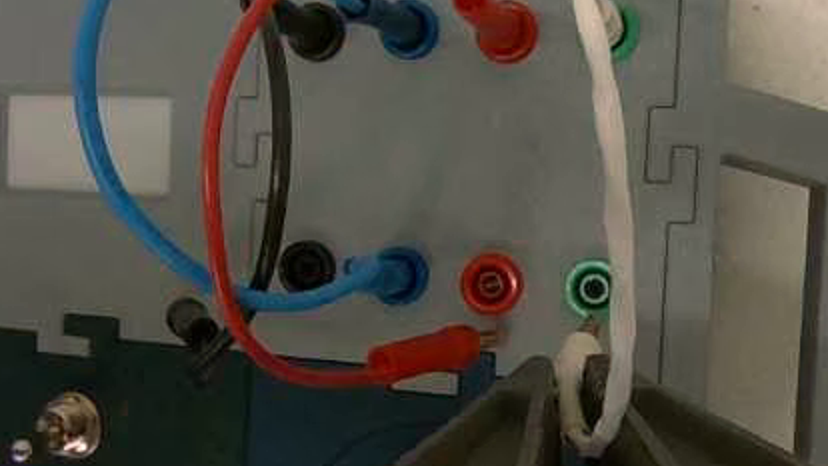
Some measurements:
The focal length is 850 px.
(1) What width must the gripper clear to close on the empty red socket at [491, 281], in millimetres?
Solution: 15 mm
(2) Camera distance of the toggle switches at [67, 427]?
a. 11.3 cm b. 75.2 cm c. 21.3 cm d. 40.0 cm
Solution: c
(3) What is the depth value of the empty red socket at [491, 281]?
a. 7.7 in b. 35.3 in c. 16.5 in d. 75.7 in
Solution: a
